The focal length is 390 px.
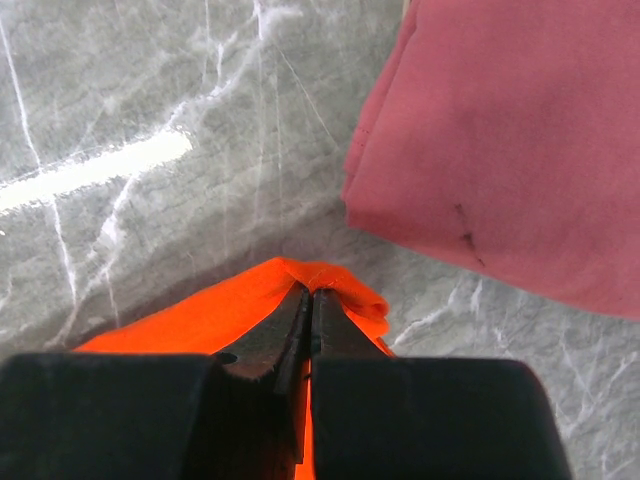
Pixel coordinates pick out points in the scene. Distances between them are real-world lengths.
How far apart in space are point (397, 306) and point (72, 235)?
0.617 ft

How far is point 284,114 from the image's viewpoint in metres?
0.203

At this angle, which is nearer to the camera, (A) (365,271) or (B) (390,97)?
(B) (390,97)

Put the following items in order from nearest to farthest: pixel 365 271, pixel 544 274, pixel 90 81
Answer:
pixel 544 274 < pixel 90 81 < pixel 365 271

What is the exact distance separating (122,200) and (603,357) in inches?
12.76

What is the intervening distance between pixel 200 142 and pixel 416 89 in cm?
11.2

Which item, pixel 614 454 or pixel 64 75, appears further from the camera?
pixel 614 454

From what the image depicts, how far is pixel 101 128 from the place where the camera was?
195 mm

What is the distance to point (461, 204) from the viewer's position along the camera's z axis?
16.1 centimetres

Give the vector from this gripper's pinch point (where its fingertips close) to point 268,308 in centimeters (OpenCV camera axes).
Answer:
(-2.0, 1.2, 2.1)

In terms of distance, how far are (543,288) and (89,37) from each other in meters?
0.240

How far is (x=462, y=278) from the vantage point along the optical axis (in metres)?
0.241

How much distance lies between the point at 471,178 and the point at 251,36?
0.125m

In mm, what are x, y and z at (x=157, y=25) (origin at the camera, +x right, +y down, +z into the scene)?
(-81, -101, 185)

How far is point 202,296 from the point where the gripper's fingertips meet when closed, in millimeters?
62

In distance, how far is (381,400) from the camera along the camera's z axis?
0.104 ft

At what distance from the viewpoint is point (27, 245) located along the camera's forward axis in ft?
0.683

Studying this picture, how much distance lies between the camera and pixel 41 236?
0.208 m

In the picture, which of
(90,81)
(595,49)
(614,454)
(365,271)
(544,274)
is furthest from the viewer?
(614,454)

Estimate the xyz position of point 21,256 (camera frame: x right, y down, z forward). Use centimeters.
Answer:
(-16.5, 1.0, 21.0)

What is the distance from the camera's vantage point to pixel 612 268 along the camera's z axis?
0.155 meters

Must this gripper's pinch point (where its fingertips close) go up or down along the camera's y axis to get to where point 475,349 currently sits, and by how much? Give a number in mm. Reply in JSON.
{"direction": "down", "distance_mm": 55}

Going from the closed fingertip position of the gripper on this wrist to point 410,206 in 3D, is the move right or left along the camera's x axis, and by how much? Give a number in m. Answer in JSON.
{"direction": "right", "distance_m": 0.040}

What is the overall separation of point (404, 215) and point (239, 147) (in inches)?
3.72

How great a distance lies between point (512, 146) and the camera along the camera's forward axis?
148mm

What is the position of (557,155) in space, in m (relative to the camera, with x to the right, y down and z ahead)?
(0.085, -0.031, 0.145)

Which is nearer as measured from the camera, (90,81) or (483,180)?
(483,180)
